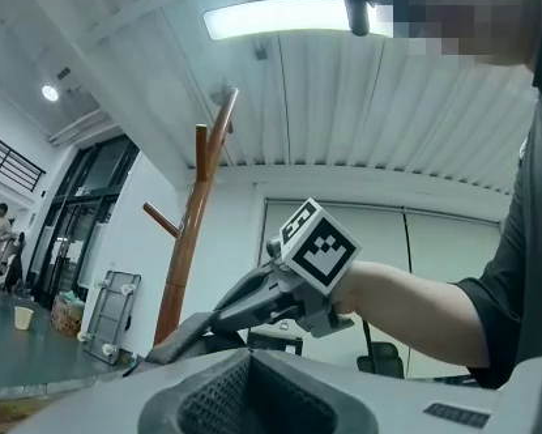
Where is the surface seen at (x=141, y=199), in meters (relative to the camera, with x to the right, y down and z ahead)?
(-1.860, -0.319, 2.550)

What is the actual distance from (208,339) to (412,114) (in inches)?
85.27

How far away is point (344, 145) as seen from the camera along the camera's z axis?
6.646 ft

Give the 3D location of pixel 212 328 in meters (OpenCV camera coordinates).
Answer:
(-0.071, 0.135, 0.208)

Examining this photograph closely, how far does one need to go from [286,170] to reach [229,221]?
35.64 inches

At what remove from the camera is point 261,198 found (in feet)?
7.71

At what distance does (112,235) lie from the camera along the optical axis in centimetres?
232.7

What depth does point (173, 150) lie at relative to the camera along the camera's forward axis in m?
2.20

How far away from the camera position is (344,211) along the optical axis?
90.96 inches

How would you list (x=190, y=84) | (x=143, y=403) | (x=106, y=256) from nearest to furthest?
(x=143, y=403), (x=190, y=84), (x=106, y=256)

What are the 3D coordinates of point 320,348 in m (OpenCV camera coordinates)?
(0.510, 1.236, 1.614)

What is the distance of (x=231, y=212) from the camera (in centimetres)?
229.0

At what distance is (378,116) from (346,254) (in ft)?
6.39

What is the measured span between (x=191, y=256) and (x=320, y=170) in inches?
87.83

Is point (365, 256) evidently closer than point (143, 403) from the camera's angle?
No

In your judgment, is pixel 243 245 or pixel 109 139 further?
pixel 109 139

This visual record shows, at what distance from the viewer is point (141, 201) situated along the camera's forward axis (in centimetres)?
252.4

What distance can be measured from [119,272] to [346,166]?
3.10 meters

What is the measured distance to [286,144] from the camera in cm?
211.8

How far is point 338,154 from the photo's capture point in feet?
7.03

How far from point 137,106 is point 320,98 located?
165.3 centimetres

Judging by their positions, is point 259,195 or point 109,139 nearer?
point 259,195

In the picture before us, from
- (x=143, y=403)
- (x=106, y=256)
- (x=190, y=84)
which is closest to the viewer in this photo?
(x=143, y=403)
